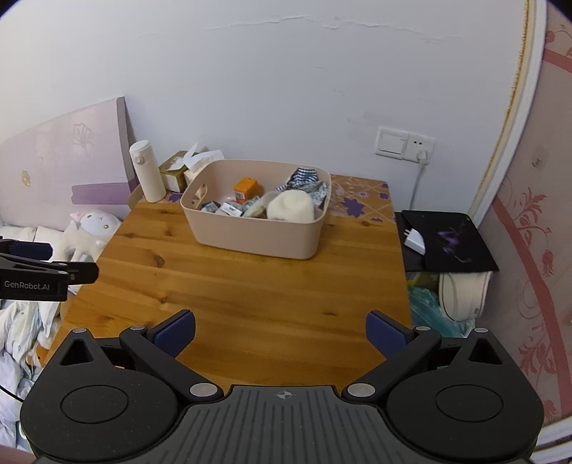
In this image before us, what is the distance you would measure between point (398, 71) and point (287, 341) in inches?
26.04

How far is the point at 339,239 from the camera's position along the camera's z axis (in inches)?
23.24

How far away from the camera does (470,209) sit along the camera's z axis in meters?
0.749

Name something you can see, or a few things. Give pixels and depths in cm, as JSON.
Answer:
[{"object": "white charger", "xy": [415, 239], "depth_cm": 63.3}]

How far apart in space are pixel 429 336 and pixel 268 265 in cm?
46.7

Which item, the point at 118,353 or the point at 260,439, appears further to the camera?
the point at 118,353

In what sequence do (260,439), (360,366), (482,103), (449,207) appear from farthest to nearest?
(449,207) → (482,103) → (360,366) → (260,439)

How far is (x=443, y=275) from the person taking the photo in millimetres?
625

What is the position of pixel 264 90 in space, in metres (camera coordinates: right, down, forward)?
(-0.049, -0.421, 0.608)

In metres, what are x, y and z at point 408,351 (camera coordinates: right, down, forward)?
(0.039, 0.031, 0.074)

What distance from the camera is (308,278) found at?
1.705ft

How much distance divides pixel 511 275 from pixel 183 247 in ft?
2.814

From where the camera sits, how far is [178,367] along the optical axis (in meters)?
0.066

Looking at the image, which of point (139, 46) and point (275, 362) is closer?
point (275, 362)

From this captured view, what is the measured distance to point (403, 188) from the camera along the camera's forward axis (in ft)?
2.481

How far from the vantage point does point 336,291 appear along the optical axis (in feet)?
1.637

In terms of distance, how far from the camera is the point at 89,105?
61.8 cm

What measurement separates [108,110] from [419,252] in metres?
1.006
